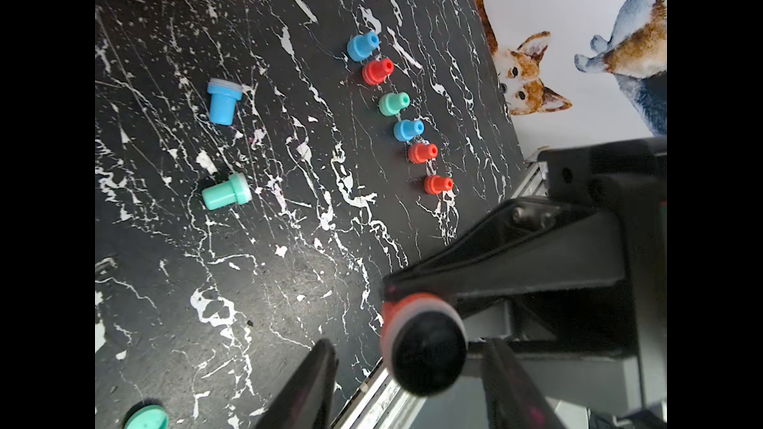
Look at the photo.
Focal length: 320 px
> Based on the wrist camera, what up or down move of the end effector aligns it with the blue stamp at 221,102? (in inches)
0.6 up
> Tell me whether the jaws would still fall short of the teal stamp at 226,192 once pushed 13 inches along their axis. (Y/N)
N
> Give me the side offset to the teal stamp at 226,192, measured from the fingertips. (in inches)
6.3 left
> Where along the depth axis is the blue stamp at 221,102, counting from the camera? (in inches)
11.0
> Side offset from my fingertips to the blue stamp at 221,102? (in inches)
6.5 left
